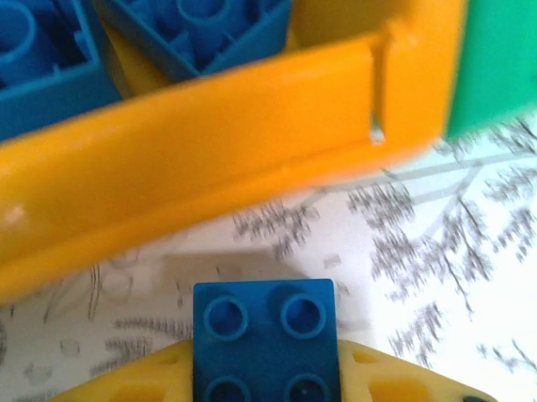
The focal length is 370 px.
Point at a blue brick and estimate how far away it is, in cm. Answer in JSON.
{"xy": [37, 65], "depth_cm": 7.1}
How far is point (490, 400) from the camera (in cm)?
6.3
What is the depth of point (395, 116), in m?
0.073
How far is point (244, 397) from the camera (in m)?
0.075
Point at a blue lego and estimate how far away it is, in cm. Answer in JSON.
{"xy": [267, 361], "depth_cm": 7.8}
